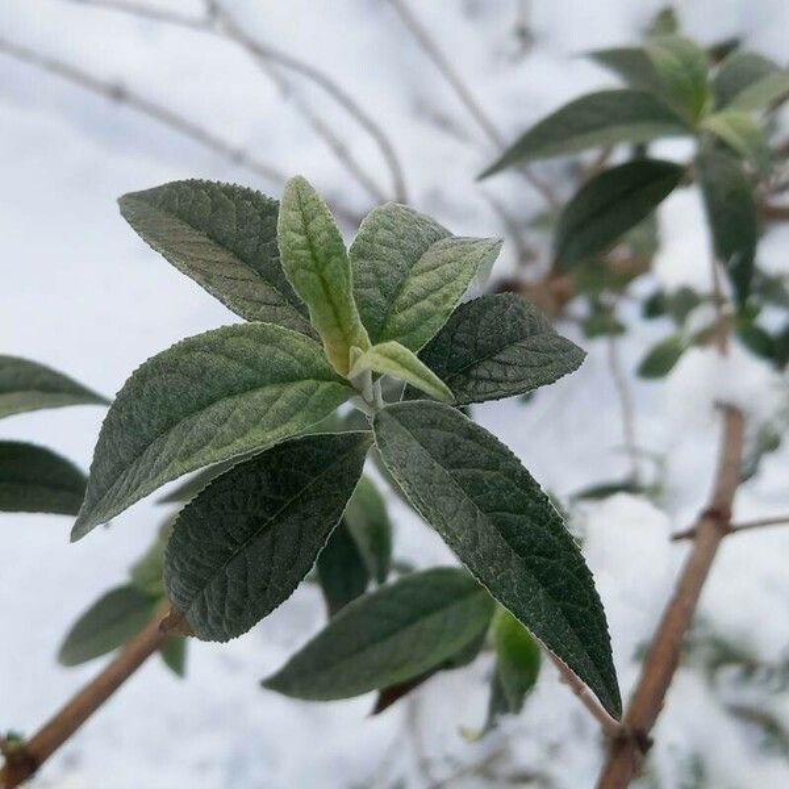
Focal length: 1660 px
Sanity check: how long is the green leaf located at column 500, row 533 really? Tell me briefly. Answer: It comes to about 6.7 centimeters.
